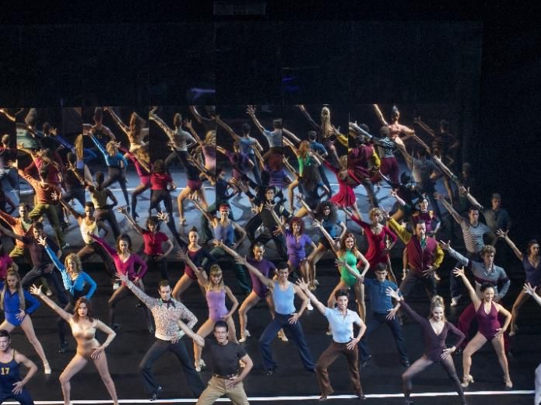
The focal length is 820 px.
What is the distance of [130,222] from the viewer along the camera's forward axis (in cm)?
1311

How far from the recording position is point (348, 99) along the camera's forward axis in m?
13.0

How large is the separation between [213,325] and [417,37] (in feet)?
19.1

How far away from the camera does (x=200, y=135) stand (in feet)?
42.5

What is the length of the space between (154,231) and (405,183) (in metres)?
4.25

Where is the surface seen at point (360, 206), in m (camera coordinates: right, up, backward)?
(1.45, -0.06, -13.40)

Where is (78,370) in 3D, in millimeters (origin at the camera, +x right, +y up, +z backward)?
(-2162, -1892, -9109)

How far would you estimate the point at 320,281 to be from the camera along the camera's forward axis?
13.1m

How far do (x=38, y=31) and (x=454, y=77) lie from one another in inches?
254

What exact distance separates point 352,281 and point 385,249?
0.84 m

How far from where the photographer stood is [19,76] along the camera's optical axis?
1232cm

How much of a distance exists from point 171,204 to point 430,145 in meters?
4.28

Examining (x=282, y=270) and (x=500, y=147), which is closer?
(x=282, y=270)

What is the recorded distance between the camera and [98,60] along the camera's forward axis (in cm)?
1245

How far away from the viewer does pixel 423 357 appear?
30.7 ft

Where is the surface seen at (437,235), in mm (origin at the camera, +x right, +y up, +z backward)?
(2755, -540, -13687)

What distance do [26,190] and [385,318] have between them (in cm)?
606

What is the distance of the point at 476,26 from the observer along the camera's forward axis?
12676 mm

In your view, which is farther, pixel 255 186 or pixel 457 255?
pixel 255 186

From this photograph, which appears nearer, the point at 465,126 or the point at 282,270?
the point at 282,270

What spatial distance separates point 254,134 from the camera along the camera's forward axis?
1301cm
